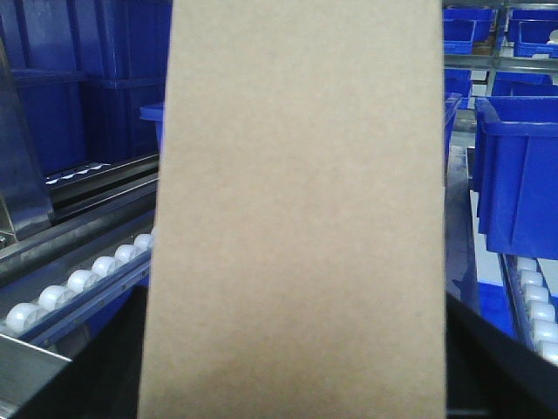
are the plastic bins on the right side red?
no, they're blue.

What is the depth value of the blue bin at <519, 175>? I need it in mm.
493 millimeters.

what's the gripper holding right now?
it seems to have a plain tan object right up in front of the camera, but i can't tell for sure if it's gripped.

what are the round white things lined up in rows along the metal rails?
they look like small white rollers on a rack's tracks.

